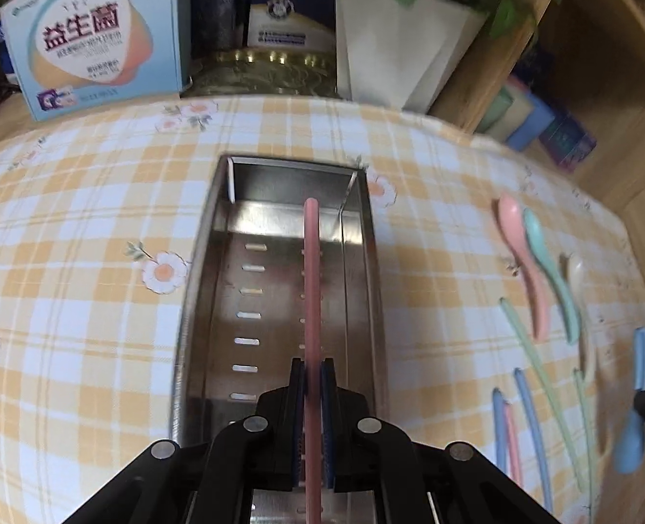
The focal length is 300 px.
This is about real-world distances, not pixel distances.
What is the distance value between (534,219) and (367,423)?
302mm

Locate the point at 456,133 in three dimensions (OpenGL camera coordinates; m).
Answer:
(0.163, 0.160, -0.318)

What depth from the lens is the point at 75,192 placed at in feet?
0.62

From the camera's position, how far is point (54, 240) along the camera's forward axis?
0.16 meters

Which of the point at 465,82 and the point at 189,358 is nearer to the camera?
the point at 189,358

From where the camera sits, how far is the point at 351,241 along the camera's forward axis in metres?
0.19

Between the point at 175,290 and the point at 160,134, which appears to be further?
the point at 160,134

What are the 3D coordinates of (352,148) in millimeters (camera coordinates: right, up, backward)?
(28, 108, -271)

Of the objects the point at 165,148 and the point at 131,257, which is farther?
the point at 165,148

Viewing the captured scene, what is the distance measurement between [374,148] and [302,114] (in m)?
0.08

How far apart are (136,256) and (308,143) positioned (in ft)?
0.58

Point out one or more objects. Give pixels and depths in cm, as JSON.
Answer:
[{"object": "desk", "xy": [69, 268], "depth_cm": 15.7}, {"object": "steel tray", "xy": [196, 277], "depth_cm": 13.5}, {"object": "pink chopstick", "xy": [312, 282], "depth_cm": 13.9}]

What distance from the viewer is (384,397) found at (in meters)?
0.12

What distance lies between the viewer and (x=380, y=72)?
10.91 inches

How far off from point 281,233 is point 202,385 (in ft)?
0.37

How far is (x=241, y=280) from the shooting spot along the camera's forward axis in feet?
0.59

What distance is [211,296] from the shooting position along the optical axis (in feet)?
0.53

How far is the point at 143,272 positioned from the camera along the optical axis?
0.17 metres
